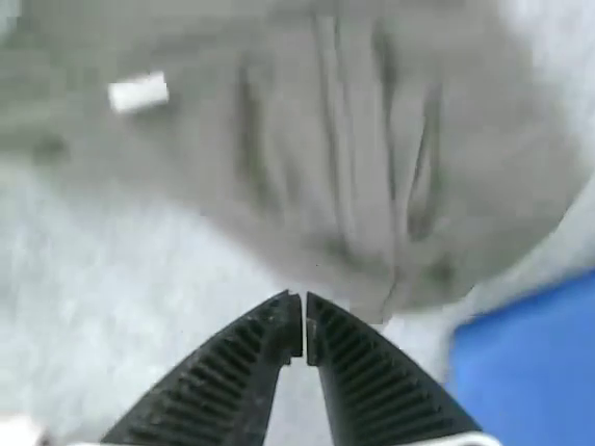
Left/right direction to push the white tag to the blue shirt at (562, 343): right.
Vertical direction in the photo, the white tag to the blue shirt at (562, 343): down.
